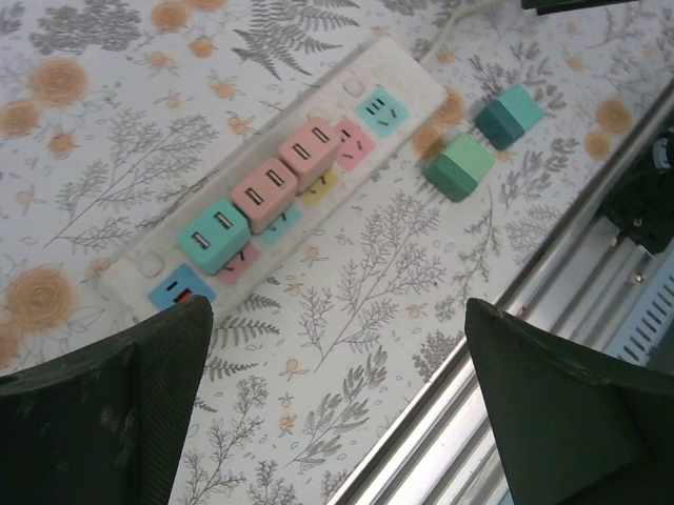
Q1. Tapping the socket strip on its left edge sends it which way, toward the centre or away from the centre of the image?
A1. toward the centre

Q2. Starting from the centre of the picture, which direction leads toward the socket strip, right or left?
A2. left

Q3. Would the right arm have the shorter reach to the teal cube at column 218, row 234, if arms stood at the photo's left and right edges?
A3. no

